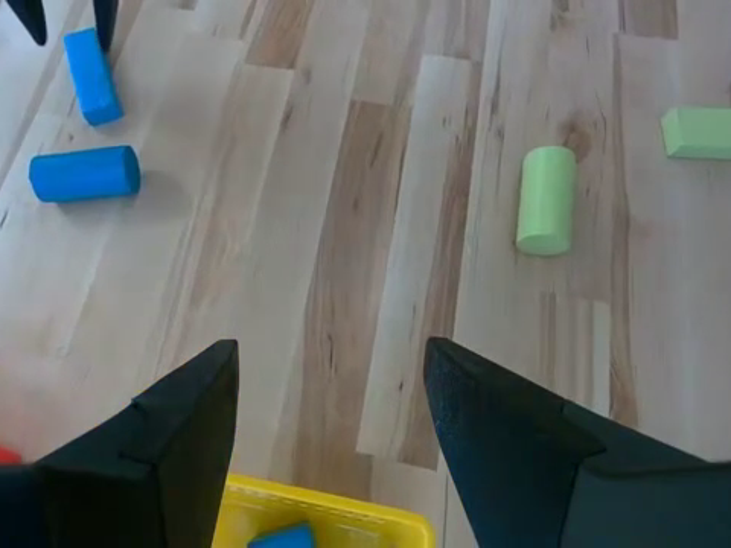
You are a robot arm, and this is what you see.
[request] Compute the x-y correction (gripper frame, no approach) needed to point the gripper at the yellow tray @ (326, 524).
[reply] It's 0.7 centimeters to the right and 15.3 centimeters down in the gripper's frame.
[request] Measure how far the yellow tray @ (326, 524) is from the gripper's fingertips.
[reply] Close to 18.4 centimeters.
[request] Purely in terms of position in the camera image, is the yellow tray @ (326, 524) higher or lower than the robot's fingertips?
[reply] In the camera image, the yellow tray @ (326, 524) appears lower than the robot's fingertips.
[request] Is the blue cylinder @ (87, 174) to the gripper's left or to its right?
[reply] For the blue cylinder @ (87, 174), it's left.
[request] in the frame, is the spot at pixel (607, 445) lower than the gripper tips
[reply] Yes.
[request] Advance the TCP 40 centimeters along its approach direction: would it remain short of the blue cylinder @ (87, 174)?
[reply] No.
